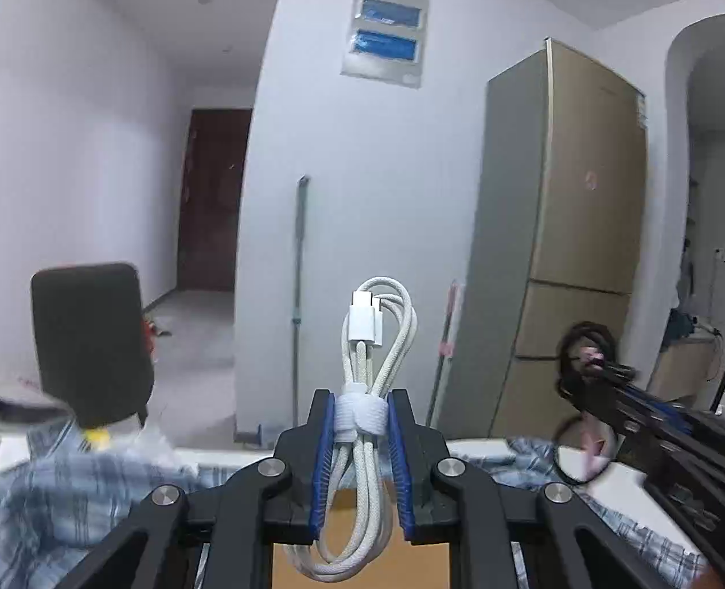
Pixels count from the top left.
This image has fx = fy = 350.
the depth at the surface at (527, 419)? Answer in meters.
I'd say 1.09 m.

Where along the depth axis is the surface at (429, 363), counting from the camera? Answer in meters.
Approximately 1.53 m.

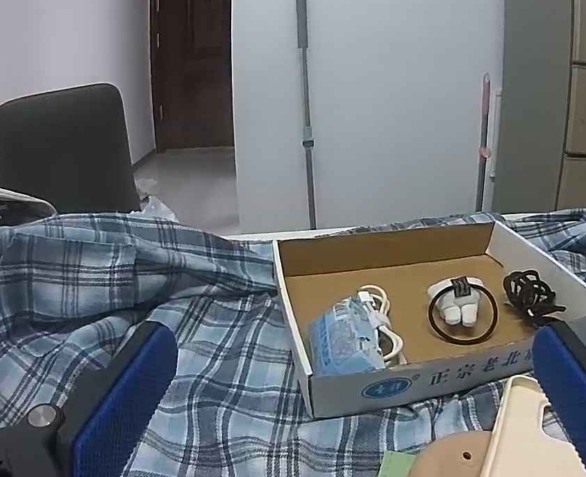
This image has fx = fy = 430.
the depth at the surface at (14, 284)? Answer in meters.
I'd say 0.28 m.

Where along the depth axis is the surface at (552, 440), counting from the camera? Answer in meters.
Approximately 0.19 m.

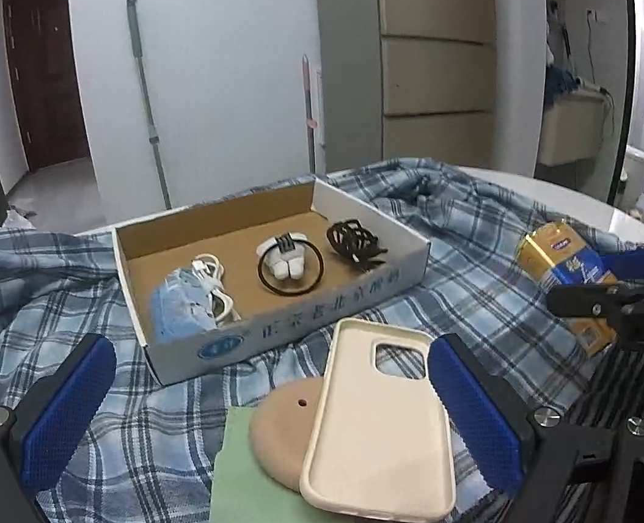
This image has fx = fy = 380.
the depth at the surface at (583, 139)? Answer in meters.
I'd say 1.75 m.

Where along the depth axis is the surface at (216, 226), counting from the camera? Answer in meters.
Approximately 0.39 m.

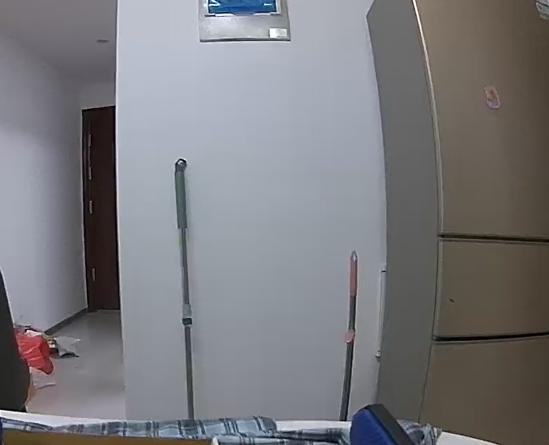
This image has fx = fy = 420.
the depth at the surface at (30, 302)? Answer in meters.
I'd say 2.84 m.

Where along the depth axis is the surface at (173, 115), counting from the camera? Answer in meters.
Approximately 1.42 m.

